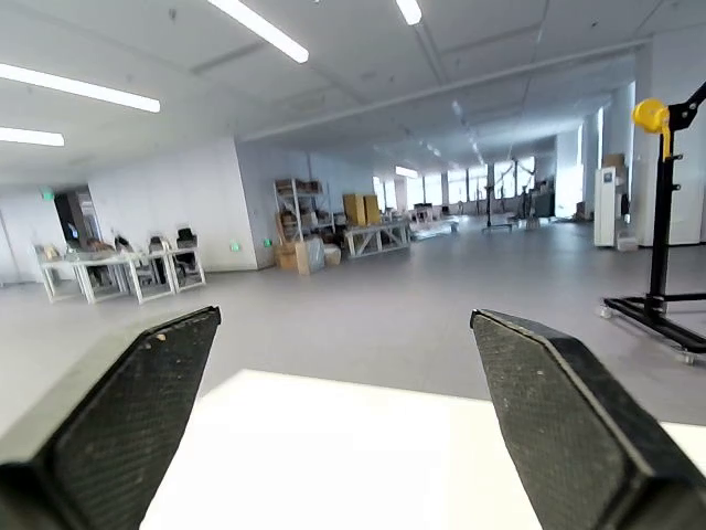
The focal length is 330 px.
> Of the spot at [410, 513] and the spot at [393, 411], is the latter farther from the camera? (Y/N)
Y.
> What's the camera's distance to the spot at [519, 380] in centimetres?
7.7 cm.
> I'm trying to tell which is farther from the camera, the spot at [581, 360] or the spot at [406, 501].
The spot at [406, 501].
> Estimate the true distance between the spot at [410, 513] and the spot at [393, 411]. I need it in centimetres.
15.1 cm.
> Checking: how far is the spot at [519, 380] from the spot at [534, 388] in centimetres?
0.6 cm.
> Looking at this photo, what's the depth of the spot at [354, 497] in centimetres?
32.3 cm.
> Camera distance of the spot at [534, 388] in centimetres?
7.1 cm.
